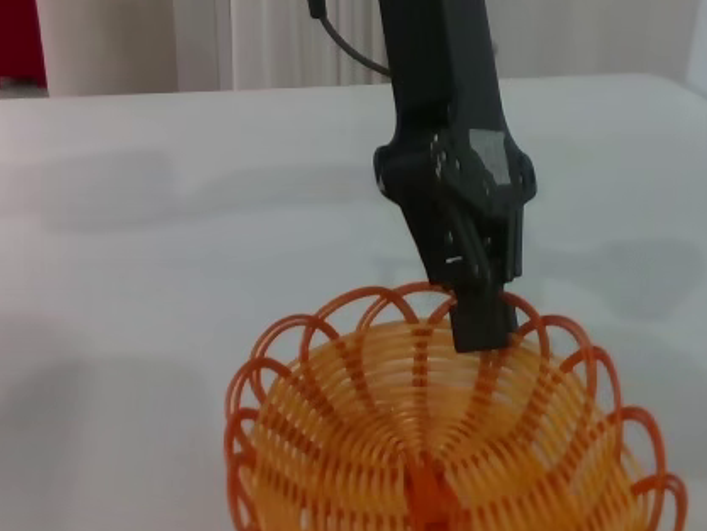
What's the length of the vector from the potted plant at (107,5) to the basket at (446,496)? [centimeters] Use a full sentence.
Measured point to point, the potted plant at (107,5) and the basket at (446,496) are 204.5 cm apart.

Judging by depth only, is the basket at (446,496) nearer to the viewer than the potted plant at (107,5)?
yes

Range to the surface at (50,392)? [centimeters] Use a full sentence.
The camera is separated from the surface at (50,392) by 44.7 cm.

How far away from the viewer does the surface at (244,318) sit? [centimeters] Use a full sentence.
The camera is separated from the surface at (244,318) by 50.5 cm.

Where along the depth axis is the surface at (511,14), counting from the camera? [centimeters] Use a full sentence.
The distance between the lens and the surface at (511,14) is 137.5 cm.

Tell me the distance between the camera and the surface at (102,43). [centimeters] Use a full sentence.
Relative to the camera, the surface at (102,43) sits at a depth of 225.3 cm.

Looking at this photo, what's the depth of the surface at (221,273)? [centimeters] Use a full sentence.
The camera sees the surface at (221,273) at a depth of 55.0 cm.

